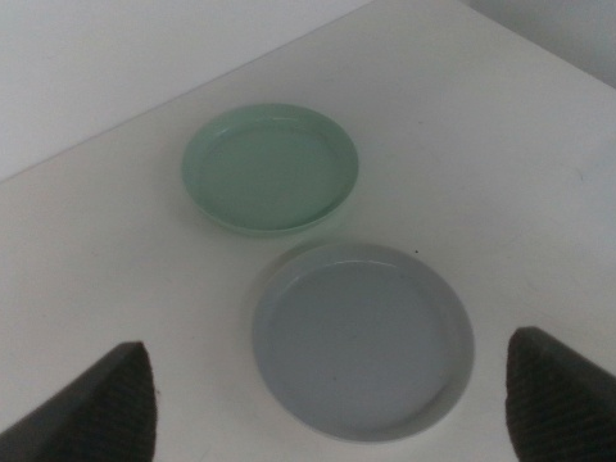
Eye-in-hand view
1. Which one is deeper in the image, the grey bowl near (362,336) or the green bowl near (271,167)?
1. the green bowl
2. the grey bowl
1.
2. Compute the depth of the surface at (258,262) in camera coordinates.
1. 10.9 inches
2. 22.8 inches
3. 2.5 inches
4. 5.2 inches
2.
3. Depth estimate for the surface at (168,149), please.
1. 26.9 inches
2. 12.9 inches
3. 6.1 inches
1.
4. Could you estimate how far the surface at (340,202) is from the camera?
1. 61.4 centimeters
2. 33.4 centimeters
1.
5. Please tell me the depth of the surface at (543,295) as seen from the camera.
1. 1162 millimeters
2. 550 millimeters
2.
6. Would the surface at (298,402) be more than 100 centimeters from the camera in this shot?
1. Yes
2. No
2.
